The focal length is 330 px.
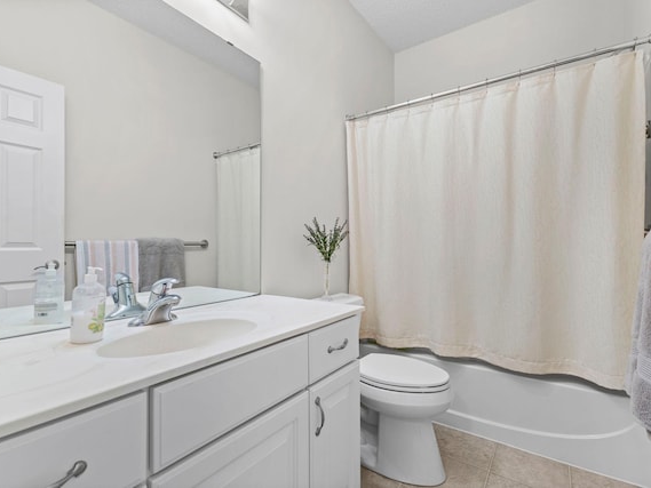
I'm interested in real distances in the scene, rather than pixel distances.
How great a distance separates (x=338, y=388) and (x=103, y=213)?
2.99ft

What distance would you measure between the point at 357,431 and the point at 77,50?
1.49 m

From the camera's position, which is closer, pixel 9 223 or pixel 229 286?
pixel 9 223

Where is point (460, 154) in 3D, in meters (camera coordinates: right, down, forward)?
(0.73, -0.48, 1.77)

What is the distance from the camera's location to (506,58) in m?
2.14

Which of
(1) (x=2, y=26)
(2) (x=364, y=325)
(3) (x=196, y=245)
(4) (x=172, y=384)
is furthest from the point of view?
(2) (x=364, y=325)

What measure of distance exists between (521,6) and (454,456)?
2658 mm

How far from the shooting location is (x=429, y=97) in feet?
6.04

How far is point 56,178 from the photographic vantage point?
89 centimetres

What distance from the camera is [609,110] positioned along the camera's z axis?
4.58 feet

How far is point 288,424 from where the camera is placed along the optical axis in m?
0.89

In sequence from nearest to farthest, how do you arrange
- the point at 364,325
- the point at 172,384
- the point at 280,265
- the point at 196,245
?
the point at 172,384 → the point at 196,245 → the point at 280,265 → the point at 364,325

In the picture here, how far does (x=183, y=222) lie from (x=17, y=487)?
34.0 inches

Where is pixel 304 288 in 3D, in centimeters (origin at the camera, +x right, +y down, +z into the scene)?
(-11, 24, 179)

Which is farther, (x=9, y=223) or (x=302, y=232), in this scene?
(x=302, y=232)

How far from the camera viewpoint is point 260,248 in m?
1.52

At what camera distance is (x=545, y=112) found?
60.8 inches

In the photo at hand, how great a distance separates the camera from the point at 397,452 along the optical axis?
1.44 meters

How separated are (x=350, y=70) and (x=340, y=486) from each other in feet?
7.20

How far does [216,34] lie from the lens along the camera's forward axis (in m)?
1.31

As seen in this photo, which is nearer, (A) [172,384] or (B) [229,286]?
(A) [172,384]

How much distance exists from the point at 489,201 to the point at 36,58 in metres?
1.82

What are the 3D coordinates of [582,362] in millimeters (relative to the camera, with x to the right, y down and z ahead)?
(1160, 536, 1459)
